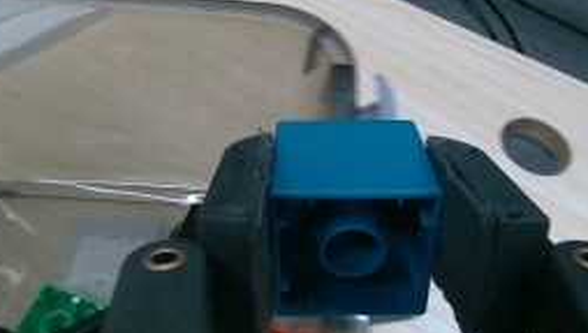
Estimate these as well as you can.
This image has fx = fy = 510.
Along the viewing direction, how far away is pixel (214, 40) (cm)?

22 centimeters.

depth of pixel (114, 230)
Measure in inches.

11 inches.

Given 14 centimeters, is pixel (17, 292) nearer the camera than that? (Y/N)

N.

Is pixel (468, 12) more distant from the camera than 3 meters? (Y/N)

N.

